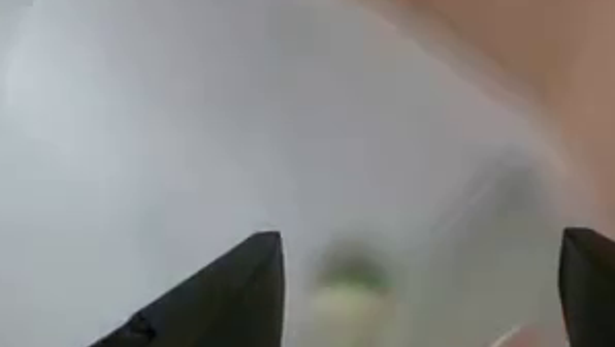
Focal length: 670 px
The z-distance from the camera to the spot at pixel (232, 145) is 24.6 centimetres.
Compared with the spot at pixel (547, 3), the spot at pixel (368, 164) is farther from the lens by 3.9 centimetres.
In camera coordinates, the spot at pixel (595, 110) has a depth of 20.9 centimetres.
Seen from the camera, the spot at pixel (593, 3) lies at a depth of 19.5 centimetres.
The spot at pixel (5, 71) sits 25.7 centimetres from the camera.
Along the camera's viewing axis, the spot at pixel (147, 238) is 26.5 centimetres out.
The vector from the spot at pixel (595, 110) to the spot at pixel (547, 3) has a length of 3.9 centimetres.
